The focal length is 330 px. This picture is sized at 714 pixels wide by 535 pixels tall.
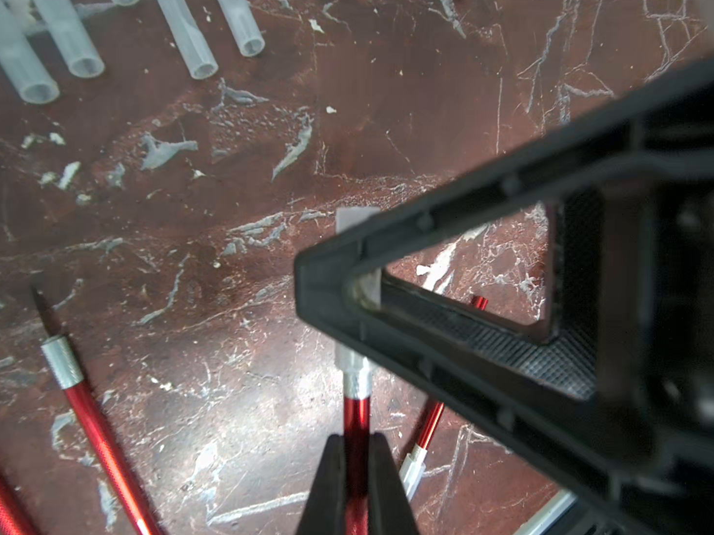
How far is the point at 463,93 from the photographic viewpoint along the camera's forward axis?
203 mm

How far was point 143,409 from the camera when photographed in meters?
0.156

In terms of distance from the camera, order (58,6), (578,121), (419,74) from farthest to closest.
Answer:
(419,74) > (58,6) > (578,121)

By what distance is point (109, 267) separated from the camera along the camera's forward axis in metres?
0.147

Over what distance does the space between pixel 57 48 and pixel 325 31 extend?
120 mm

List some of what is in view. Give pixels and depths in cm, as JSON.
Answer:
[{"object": "red knife", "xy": [355, 410], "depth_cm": 8.8}]

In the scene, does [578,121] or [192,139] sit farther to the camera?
[192,139]

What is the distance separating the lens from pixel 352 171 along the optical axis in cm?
18.2

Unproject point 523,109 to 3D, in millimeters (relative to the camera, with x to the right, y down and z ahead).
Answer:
(112, -100, 219)

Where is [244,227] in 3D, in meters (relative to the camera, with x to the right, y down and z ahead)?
(-0.057, -0.019, 0.165)

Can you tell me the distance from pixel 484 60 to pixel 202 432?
260 mm

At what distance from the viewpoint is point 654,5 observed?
25.5 cm

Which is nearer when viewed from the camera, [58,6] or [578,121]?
[578,121]

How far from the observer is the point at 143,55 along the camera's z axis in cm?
14.6

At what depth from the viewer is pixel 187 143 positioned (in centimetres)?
15.4

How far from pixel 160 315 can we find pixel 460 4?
238mm

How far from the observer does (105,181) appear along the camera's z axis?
14.5cm

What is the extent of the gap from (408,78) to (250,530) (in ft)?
0.826
